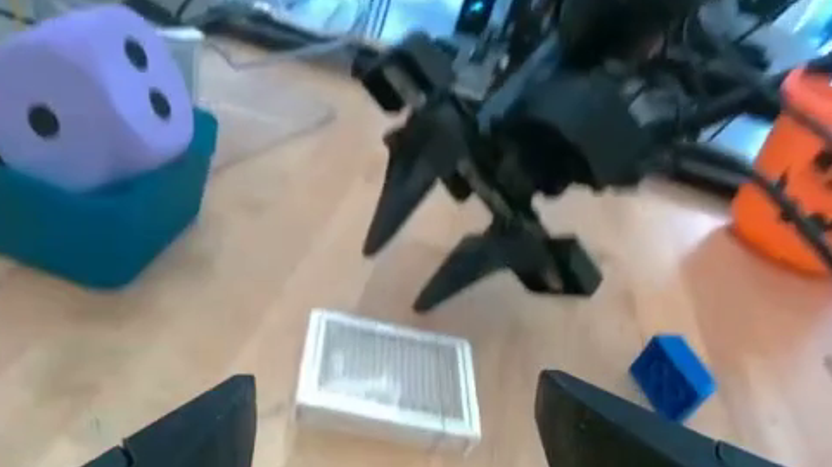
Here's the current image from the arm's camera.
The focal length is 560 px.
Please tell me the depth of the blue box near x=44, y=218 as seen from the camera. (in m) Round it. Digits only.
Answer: 0.28
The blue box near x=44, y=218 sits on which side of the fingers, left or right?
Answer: left
